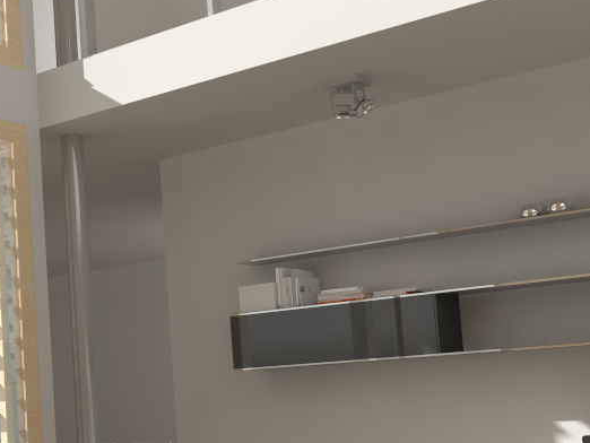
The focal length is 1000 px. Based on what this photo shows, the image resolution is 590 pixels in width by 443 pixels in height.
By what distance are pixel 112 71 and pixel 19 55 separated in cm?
58

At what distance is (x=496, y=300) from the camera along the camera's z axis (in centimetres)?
508

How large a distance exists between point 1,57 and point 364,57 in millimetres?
1887

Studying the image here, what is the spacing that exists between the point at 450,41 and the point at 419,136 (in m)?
0.91

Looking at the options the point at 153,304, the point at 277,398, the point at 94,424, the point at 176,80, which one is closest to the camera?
the point at 176,80

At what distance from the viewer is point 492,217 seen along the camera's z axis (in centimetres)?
514

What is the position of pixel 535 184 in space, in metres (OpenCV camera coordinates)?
(1.15, -0.17, 5.05)

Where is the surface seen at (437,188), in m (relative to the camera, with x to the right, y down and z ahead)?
(0.73, -0.17, 5.30)

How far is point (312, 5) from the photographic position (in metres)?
4.49

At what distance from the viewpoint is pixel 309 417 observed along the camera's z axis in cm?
554

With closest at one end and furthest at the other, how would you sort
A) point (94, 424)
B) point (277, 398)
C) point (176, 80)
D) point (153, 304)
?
point (176, 80) < point (94, 424) < point (277, 398) < point (153, 304)

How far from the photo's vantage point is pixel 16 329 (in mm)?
4913

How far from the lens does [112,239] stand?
9242mm

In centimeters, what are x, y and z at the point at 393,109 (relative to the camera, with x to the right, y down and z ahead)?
(52, -59, 547)

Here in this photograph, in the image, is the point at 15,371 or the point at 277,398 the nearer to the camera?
the point at 15,371

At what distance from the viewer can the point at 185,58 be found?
4820 millimetres

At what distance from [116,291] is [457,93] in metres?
6.74

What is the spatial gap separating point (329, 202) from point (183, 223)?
1004 millimetres

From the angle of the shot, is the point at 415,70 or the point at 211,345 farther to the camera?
the point at 211,345

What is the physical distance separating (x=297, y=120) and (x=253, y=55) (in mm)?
1035

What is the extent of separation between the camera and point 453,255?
205 inches

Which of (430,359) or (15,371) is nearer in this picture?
(15,371)

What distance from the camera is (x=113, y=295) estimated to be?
444 inches
